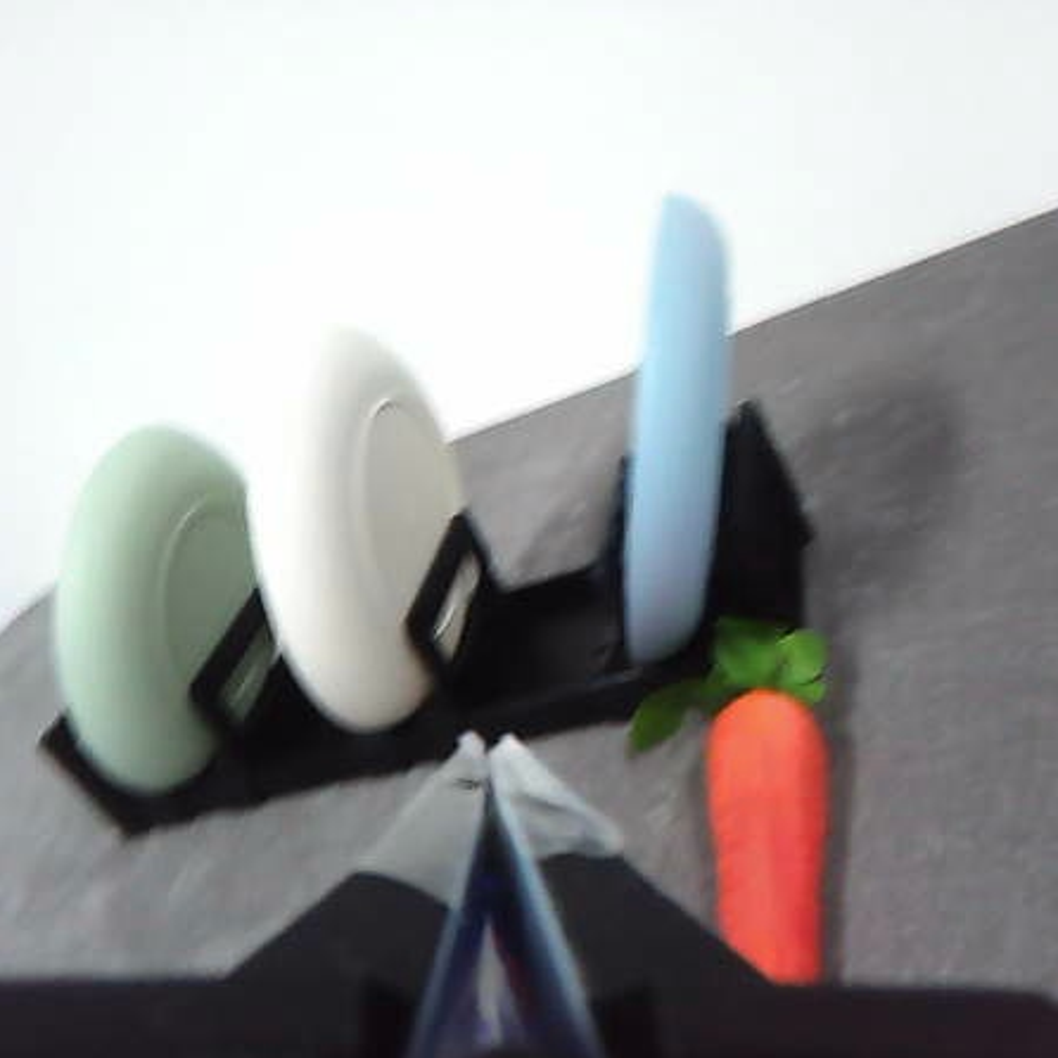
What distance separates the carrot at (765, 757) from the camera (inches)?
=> 14.4 in
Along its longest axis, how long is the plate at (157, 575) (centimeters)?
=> 17.9 cm
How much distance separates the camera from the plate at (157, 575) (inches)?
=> 20.8 in
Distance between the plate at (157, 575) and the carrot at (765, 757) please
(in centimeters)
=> 31.1 cm
